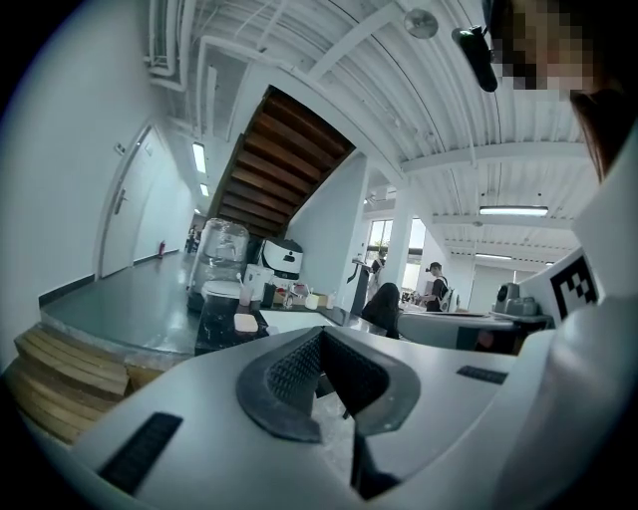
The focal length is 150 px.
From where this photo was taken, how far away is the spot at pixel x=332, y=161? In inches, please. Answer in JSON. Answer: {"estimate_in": 76.5}
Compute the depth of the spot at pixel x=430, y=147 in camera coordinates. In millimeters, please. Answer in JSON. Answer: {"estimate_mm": 1434}
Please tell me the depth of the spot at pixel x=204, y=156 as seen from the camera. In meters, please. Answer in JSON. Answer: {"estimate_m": 2.088}
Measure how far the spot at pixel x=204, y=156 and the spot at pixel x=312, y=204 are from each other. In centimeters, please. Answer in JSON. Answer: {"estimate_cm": 225.9}
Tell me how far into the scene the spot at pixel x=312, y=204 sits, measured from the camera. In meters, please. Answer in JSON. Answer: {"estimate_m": 2.421}
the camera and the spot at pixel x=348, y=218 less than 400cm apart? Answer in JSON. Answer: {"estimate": true}
